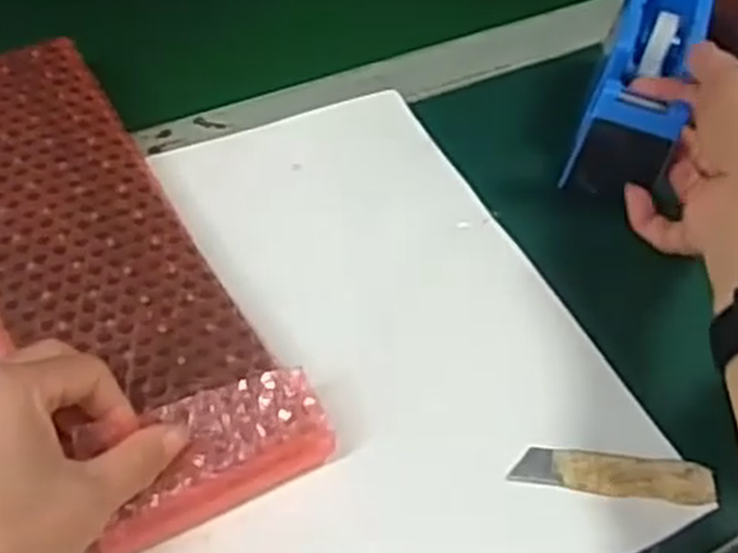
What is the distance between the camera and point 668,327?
0.496m

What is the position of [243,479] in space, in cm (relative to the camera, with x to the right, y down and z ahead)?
(-5.2, 8.4, 39.5)

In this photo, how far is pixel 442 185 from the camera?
0.531 metres

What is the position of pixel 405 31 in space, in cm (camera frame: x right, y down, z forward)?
(3.9, -26.6, 103.8)

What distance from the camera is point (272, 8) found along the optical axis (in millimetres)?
1031

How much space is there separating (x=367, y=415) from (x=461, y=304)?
0.084 m

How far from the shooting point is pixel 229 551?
38.5 cm

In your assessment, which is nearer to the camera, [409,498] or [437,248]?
[409,498]

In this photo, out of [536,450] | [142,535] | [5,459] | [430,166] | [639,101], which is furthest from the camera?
[430,166]

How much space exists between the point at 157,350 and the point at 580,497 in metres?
0.196

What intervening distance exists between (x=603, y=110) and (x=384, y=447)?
20.7 cm

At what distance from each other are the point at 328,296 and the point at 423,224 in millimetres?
75

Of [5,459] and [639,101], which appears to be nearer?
[5,459]

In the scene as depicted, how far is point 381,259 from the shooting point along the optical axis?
49.2 cm

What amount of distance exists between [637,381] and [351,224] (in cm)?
16.3

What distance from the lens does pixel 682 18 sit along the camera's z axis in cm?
53.6

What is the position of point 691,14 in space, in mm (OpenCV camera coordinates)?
(178, -145, 537)

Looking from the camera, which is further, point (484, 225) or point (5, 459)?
point (484, 225)

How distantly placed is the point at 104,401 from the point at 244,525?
0.078 m

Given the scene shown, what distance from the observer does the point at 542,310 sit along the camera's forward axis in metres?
0.484

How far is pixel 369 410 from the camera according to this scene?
43.3 cm

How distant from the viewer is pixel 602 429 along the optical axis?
444 mm

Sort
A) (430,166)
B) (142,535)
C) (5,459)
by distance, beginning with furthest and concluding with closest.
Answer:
1. (430,166)
2. (142,535)
3. (5,459)
